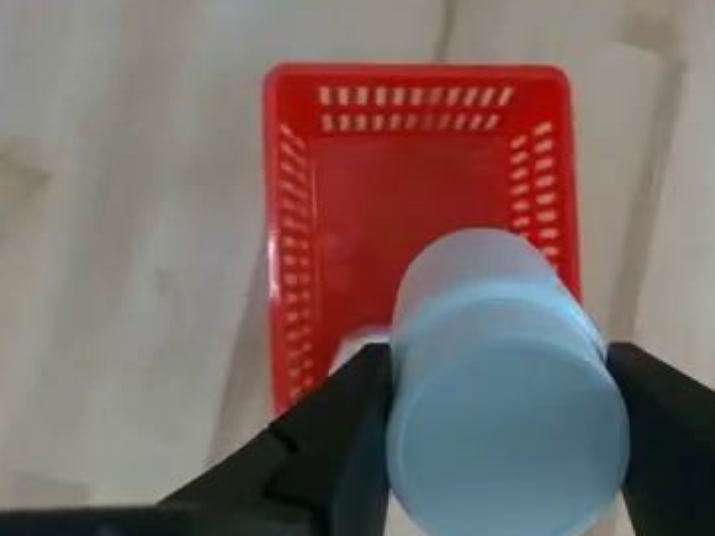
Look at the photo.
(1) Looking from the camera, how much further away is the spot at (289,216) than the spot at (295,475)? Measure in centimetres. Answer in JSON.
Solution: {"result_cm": 18.1}
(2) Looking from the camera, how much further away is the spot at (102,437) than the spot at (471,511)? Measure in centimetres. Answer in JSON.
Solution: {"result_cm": 20.1}
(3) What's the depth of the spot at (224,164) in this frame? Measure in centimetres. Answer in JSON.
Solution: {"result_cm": 29.1}
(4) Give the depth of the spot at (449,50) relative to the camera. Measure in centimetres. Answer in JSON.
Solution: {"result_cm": 29.2}
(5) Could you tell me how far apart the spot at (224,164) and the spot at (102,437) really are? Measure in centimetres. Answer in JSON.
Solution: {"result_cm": 12.6}
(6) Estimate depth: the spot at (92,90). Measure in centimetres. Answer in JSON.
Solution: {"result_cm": 29.0}
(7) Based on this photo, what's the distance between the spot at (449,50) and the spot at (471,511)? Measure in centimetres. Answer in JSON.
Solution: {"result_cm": 24.4}
